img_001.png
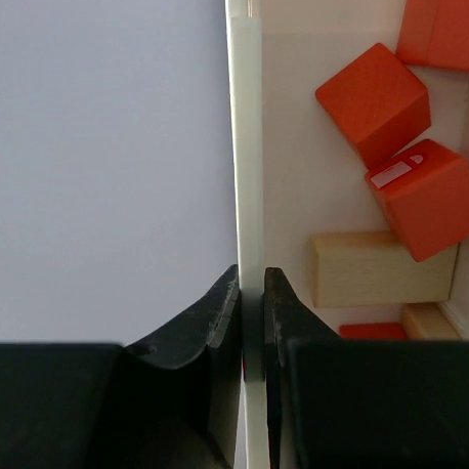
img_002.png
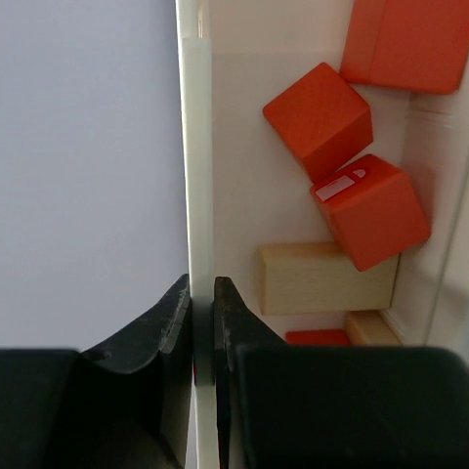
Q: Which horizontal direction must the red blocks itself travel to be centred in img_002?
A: left
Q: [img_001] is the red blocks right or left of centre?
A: right
